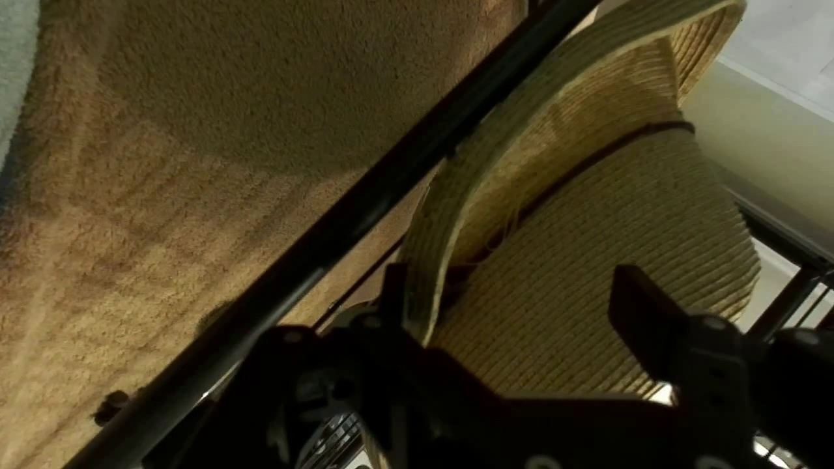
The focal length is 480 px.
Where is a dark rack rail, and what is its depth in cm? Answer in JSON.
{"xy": [325, 238], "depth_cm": 14.3}
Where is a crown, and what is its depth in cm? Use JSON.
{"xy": [600, 260], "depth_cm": 19.9}
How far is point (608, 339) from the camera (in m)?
0.194
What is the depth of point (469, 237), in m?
0.208
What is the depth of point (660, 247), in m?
0.198
